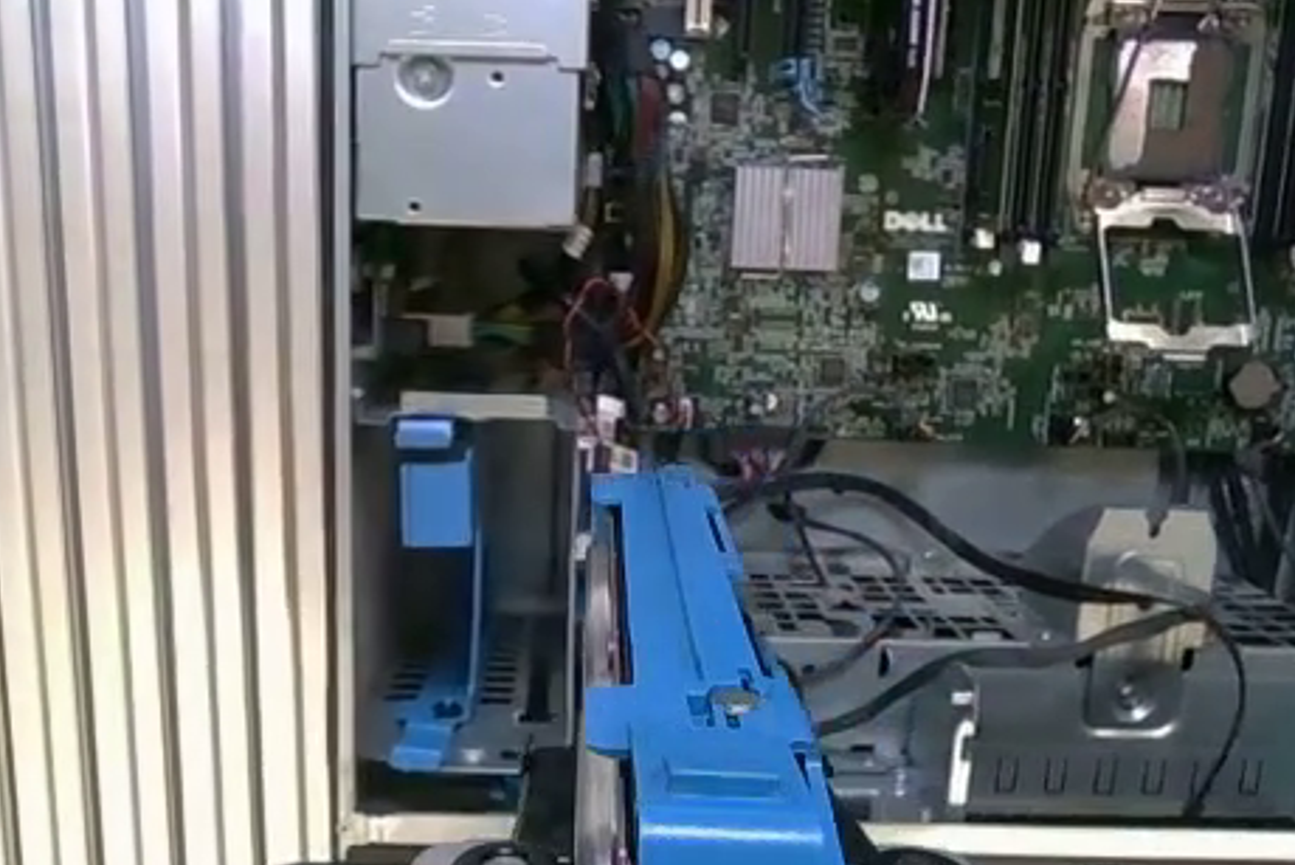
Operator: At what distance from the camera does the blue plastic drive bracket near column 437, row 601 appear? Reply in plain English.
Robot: From where the picture was taken, the blue plastic drive bracket near column 437, row 601 is about 42.7cm away.
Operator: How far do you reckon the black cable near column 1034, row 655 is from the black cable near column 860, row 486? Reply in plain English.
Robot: The straight-line distance between the black cable near column 1034, row 655 and the black cable near column 860, row 486 is 11.4cm.
